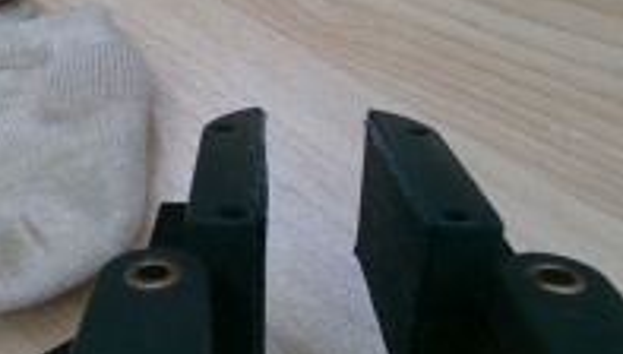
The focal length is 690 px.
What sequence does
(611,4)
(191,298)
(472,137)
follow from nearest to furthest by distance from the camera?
(191,298)
(472,137)
(611,4)

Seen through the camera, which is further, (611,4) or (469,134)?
(611,4)

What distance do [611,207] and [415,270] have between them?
0.087 meters

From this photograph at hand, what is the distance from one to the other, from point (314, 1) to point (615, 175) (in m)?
0.081

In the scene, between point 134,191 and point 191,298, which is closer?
point 191,298

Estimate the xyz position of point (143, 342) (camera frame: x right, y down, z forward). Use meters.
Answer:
(-0.015, 0.015, 0.060)

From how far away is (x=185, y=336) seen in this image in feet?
0.201

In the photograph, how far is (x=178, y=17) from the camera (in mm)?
169

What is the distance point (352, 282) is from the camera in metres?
0.135

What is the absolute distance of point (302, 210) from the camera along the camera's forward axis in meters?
0.143

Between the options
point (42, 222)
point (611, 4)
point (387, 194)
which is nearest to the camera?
point (387, 194)

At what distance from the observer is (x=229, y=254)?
7.5 cm

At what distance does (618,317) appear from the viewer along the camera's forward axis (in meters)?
0.068

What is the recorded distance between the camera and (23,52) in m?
0.143

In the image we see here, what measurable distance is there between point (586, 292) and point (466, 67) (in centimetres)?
10.3

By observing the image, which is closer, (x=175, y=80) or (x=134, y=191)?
(x=134, y=191)

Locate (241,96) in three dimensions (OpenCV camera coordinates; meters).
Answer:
(-0.016, -0.019, 0.157)

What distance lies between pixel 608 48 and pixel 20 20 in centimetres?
14.1

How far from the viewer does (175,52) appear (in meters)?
0.163

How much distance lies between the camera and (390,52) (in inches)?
6.61

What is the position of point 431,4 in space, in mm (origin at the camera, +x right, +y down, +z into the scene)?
(31, -45, 178)

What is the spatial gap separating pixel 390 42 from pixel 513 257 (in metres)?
0.102
